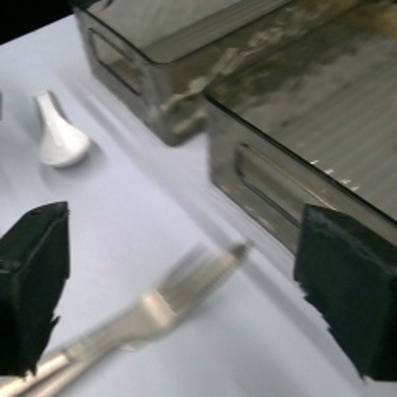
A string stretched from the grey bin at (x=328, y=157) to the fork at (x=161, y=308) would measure 0.16 m.
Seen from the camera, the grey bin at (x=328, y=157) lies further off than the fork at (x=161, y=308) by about 0.07 m.
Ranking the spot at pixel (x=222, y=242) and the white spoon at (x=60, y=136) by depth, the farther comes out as the white spoon at (x=60, y=136).
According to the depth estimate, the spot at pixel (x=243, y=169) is 0.22 m from the camera.
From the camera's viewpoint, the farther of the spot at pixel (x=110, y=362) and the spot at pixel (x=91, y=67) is the spot at pixel (x=91, y=67).
